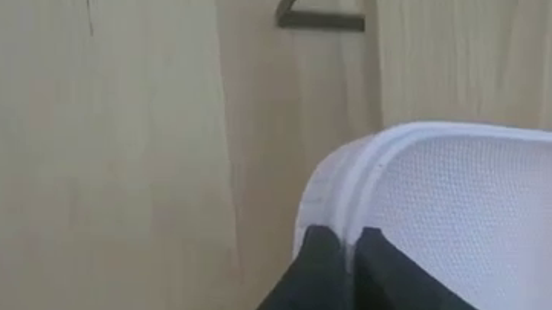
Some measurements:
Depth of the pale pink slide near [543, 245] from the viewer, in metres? 0.139 metres
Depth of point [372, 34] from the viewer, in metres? 0.181 metres
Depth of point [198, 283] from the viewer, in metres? 0.294 metres
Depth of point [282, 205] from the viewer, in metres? 0.311 metres
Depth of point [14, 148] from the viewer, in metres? 0.282 metres
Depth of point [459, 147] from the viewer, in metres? 0.128 metres
